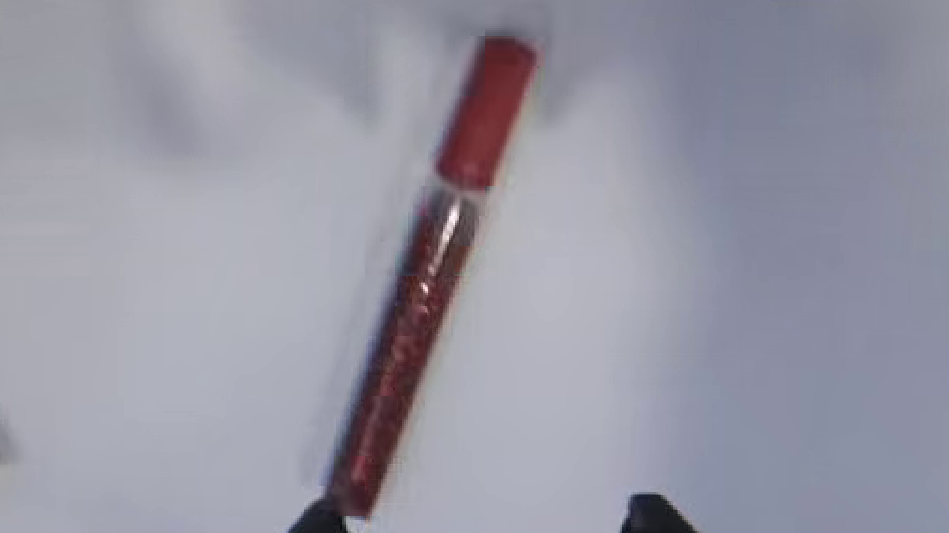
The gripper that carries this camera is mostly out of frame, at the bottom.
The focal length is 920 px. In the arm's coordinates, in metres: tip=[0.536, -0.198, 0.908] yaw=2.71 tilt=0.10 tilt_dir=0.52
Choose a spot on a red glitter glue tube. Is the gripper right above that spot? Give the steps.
Red glitter glue tube: at (440, 235)
Where the gripper would land: (497, 211)
Gap right in the picture ≈ -0.012 m
Gap up in the picture ≈ -0.002 m
Picture right, in the arm's axes = (cos(yaw), sin(yaw)) = (cos(2.71), sin(2.71)) = (-0.908, 0.418)
Picture up, in the arm's axes = (-sin(yaw), cos(yaw)) = (-0.418, -0.908)
Move = gap right × picture right + gap up × picture up = -0.012 × (-0.908, 0.418) + (-0.002) × (-0.418, -0.908) = (0.012, -0.003) m
New position = tip + move = (0.536, -0.198) + (0.012, -0.003) = (0.548, -0.201) m
Length of the move = √(0.012² + (-0.003)²) = 0.012 m
Lined up (within 0.02 m)? 0.012 < 0.02, so yes
